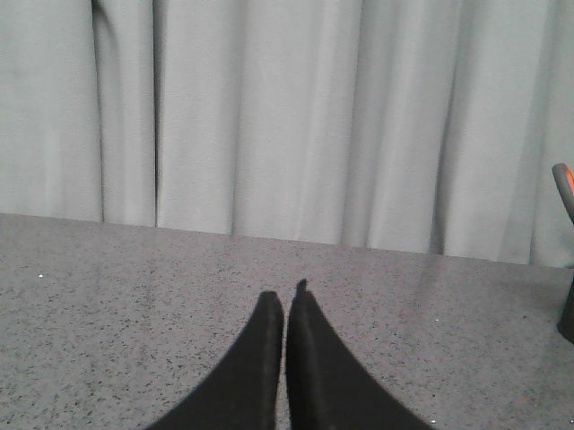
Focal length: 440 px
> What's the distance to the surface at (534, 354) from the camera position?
412 mm
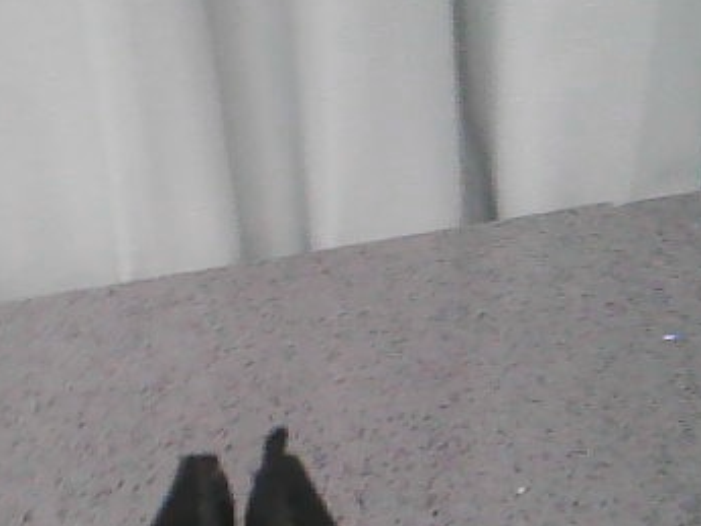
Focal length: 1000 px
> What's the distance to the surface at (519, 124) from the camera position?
567 mm
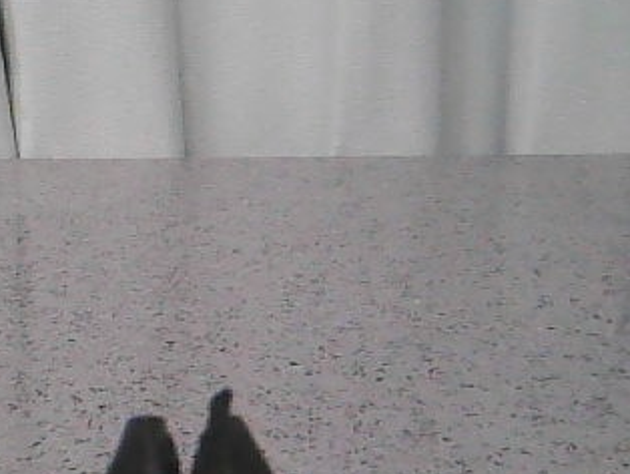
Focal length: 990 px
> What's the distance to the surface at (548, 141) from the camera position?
634 mm
